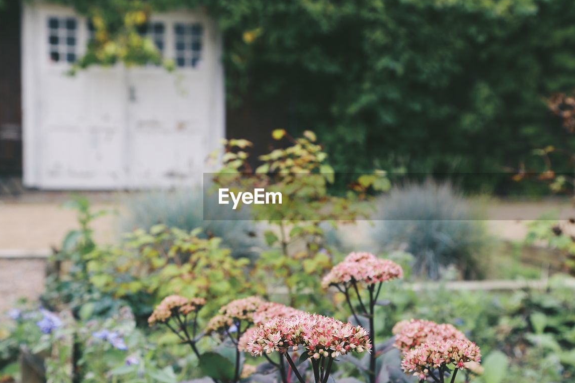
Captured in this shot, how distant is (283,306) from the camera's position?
3.88 feet

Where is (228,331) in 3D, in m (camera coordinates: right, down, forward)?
(-0.13, 0.32, 1.35)

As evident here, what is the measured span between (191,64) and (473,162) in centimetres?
422

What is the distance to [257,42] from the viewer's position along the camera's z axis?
780 cm

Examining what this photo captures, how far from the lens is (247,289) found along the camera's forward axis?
2.07 meters

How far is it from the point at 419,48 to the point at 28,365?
23.2ft

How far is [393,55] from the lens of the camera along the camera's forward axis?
777 cm

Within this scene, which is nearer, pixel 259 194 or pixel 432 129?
pixel 259 194

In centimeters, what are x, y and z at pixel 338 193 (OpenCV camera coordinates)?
(22, 1, 257)

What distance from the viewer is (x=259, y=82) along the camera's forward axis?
324 inches

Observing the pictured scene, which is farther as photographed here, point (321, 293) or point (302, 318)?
point (321, 293)

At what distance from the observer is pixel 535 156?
27.4 feet

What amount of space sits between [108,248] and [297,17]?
221 inches

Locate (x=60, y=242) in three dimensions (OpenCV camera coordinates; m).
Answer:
(-1.76, 0.40, 4.63)

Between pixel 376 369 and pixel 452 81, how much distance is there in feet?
25.9

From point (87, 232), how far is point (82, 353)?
62cm

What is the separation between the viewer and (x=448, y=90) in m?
8.65

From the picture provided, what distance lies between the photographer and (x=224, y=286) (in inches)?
74.7

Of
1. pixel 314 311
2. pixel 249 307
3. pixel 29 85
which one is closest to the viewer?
pixel 249 307

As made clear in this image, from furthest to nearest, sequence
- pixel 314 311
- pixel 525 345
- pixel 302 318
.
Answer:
pixel 525 345 → pixel 314 311 → pixel 302 318

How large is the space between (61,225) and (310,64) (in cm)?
376

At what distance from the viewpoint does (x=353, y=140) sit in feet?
25.1

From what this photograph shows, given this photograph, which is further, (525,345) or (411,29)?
(411,29)
